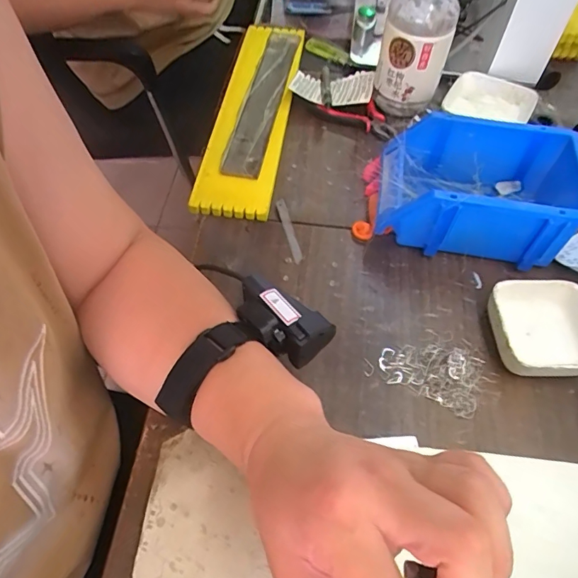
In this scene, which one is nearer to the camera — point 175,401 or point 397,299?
point 175,401

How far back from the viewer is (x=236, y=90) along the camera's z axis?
1.913ft

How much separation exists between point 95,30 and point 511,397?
0.702 meters

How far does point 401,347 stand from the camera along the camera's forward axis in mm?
400

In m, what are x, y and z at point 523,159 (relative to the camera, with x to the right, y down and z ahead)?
(0.238, -0.132, 0.469)

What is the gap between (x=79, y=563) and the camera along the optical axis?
0.343 metres

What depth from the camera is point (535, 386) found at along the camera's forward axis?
0.385 meters

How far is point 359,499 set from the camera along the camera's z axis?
0.195 metres

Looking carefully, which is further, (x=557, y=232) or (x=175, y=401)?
(x=557, y=232)

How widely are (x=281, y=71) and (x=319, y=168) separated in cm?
15.5

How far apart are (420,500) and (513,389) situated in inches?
9.33

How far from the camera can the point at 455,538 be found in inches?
6.65

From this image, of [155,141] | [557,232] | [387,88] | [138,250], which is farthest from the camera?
[155,141]

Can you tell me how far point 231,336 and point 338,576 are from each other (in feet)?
0.541

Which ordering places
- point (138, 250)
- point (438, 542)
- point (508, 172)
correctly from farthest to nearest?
1. point (508, 172)
2. point (138, 250)
3. point (438, 542)

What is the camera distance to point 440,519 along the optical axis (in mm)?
176

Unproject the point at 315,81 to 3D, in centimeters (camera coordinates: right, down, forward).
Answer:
(3.5, -27.6, 61.4)

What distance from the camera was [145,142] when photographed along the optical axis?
101.3cm

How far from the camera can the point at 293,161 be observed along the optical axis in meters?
0.531

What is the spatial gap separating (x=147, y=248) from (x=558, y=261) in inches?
15.22

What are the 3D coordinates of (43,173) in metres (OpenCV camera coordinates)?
(-0.145, -0.068, 0.273)

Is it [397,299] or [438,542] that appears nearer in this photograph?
[438,542]

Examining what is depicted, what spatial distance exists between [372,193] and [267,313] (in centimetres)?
21.8
